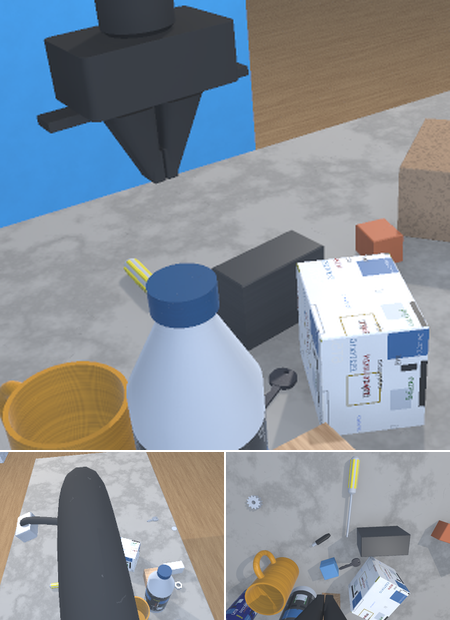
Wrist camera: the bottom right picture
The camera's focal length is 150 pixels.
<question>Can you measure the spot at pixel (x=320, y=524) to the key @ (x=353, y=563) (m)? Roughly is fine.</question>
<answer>It comes to 0.11 meters.</answer>
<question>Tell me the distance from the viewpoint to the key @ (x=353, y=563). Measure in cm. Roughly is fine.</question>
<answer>Close to 31 centimeters.</answer>
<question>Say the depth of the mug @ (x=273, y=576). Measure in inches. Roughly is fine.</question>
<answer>I'd say 10 inches.</answer>
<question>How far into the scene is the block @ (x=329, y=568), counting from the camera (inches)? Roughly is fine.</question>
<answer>The depth is 11 inches.</answer>
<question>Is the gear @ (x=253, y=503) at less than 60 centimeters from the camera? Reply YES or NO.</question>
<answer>YES</answer>
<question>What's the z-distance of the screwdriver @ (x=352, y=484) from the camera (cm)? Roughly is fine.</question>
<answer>Approximately 25 centimeters.</answer>
